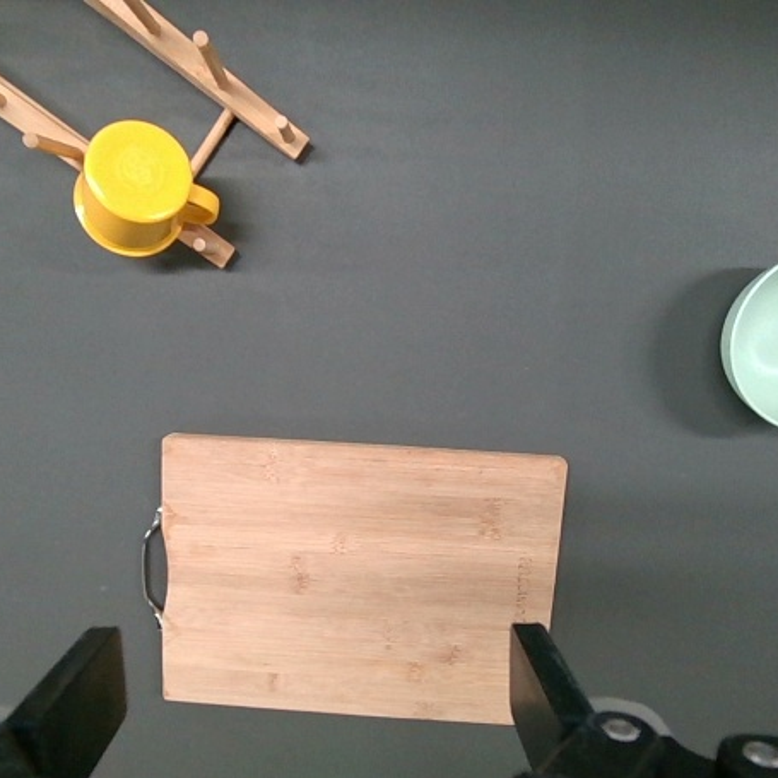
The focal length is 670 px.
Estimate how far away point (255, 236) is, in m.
0.53
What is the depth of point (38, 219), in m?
0.53
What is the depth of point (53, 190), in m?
0.53
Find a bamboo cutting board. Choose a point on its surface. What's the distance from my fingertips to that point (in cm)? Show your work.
Where the fingertips would meet: pixel (319, 668), depth: about 16.4 cm
Bamboo cutting board: pixel (353, 580), depth: about 56.1 cm
Forward = object depth - fingertip depth = 56.1 - 16.4 = 39.7 cm
Right of the fingertips: about 0.4 cm
Down from the fingertips: about 7.6 cm
Distance = sqrt(forward^2 + right^2 + down^2) = sqrt(39.7^2 + 0.4^2 + 7.6^2) = 40.4 cm
